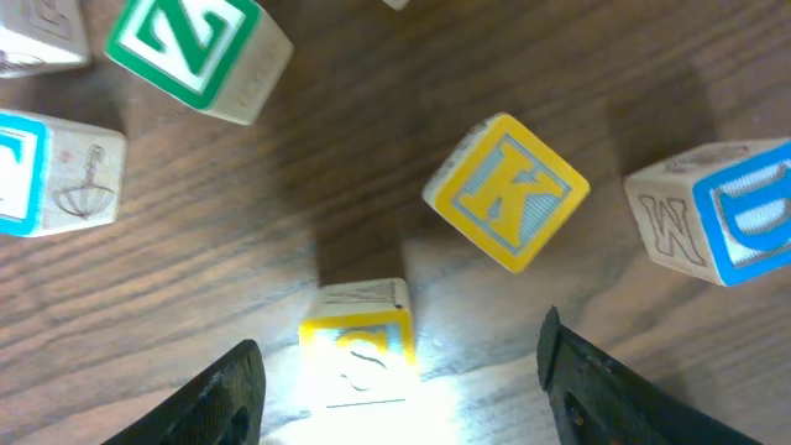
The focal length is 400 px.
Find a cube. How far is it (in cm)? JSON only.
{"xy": [62, 155], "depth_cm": 10.4}
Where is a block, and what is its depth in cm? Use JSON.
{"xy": [507, 190], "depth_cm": 10.1}
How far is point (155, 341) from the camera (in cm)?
13.7
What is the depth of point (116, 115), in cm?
12.8
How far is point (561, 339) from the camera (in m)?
0.083
